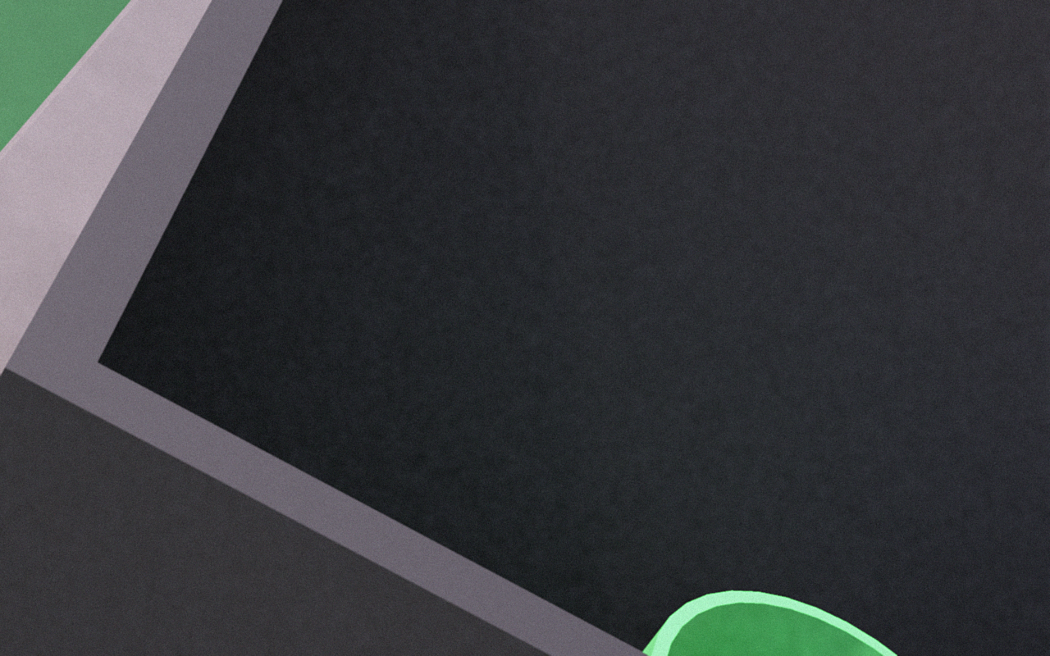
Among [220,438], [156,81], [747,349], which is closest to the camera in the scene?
[220,438]

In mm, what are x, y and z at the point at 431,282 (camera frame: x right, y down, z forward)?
(-22, -11, 637)

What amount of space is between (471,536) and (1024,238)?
0.521 feet

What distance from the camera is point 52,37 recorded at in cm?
235.5

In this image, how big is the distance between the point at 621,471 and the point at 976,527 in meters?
0.086

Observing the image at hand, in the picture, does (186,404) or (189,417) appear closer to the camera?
(189,417)

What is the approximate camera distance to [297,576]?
31.5cm

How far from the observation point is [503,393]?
65.0 centimetres

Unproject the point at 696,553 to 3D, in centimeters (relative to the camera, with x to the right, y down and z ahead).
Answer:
(4.2, 5.5, 66.7)

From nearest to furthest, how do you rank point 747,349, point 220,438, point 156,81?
point 220,438 < point 747,349 < point 156,81

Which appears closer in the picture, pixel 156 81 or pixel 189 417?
pixel 189 417

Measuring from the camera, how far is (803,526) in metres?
0.658

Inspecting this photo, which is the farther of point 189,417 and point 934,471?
point 934,471

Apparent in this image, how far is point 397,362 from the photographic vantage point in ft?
2.132

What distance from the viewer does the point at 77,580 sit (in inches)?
12.62

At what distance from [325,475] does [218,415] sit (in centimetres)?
3.0

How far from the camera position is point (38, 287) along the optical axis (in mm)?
688

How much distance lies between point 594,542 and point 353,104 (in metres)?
0.130

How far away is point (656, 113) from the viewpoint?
23.81 inches

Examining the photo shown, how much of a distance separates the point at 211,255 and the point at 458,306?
0.196 feet

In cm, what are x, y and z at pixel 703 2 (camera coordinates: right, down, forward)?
(3.9, -7.1, 58.9)

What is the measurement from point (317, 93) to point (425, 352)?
71mm

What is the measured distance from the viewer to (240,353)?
655 millimetres
